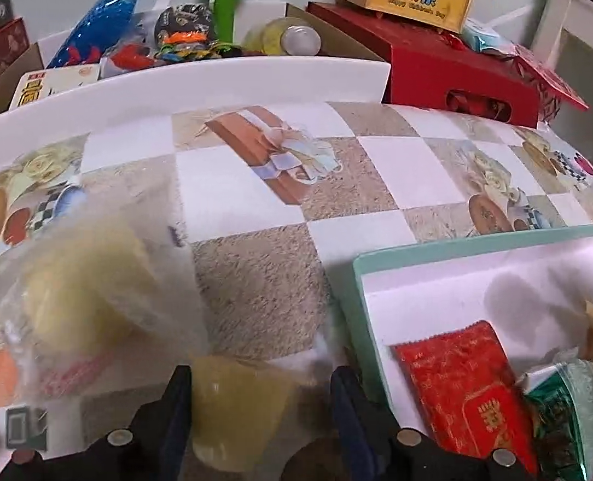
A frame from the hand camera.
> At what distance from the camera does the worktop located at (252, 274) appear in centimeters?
~15.6 cm
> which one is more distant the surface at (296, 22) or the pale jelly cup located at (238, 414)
the surface at (296, 22)
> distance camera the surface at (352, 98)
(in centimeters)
~28.7 cm
